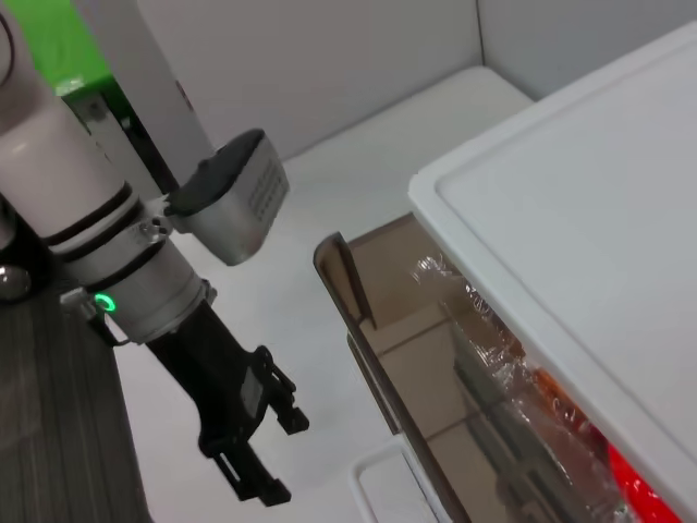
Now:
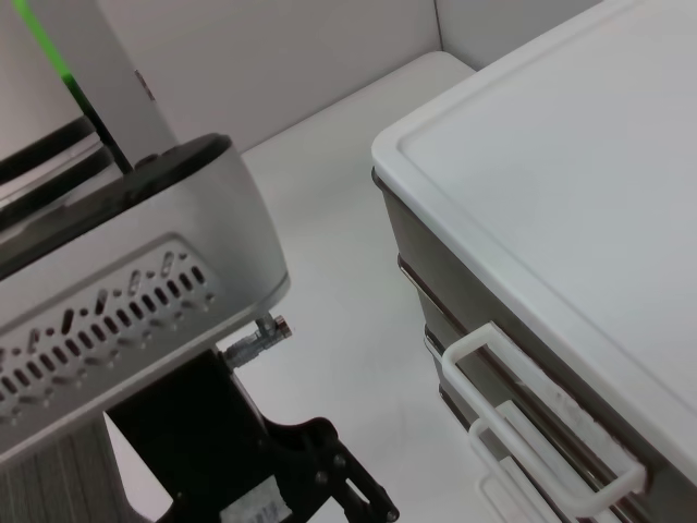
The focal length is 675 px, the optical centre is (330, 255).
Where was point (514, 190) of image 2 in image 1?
[555, 243]
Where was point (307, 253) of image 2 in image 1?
hidden
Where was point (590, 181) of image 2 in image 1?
[635, 239]
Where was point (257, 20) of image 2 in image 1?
[297, 32]
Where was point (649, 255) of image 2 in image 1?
[694, 325]
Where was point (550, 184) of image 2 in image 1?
[593, 240]
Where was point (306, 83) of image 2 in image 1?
[344, 95]
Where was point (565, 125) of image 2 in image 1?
[611, 177]
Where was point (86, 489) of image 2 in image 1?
[109, 481]
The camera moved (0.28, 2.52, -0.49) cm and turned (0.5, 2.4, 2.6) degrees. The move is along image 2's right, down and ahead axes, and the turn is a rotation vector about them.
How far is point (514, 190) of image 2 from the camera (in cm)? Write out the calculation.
In image 1: (555, 243)
Lens distortion: small
Without the rotation = (555, 243) rotated by (-0.5, -2.4, -2.6) degrees = (523, 240)
Disparity in y = 240 - 190 = 50 px
Pixels from centre = 240 - 255 = -15 px
Depth = (focal length · move down - pixels from centre · move ahead) / disparity = (675 · 2.52 - (-15) · (-0.49)) / 50 = (1701 - 7.35) / 50 = 1693.65 / 50 = 33.9 cm
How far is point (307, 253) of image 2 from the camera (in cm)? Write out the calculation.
In image 1: hidden, so can't triangulate
Estimated depth ≈ 72.7 cm
